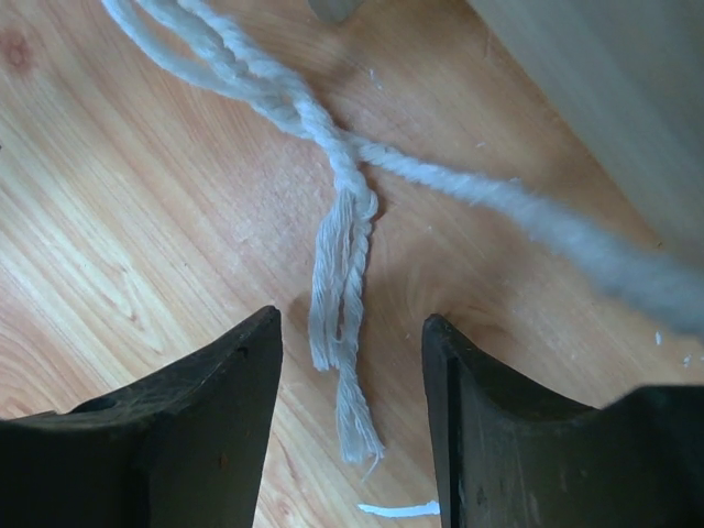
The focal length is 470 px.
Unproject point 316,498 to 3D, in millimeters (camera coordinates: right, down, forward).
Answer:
(-13, 84, 169)

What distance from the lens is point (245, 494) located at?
0.355 ft

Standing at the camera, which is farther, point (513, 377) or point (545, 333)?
point (545, 333)

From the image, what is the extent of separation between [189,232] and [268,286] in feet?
0.11

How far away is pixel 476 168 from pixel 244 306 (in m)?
0.09

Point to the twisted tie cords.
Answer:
(342, 248)

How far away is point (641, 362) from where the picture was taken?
0.461 feet

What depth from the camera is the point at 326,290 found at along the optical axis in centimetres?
15.5

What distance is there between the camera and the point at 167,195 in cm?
16.2

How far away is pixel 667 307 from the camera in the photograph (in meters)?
0.14

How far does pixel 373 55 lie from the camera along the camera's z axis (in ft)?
0.47

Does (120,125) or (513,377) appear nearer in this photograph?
(513,377)

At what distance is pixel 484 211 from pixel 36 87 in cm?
15.8

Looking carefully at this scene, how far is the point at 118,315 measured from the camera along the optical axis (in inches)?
6.82

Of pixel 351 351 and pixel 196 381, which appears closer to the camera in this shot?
pixel 196 381

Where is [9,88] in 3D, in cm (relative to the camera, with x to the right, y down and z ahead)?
(-12.0, -6.2, 16.8)

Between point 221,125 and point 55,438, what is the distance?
4.97 inches

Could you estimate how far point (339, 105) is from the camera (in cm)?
14.7
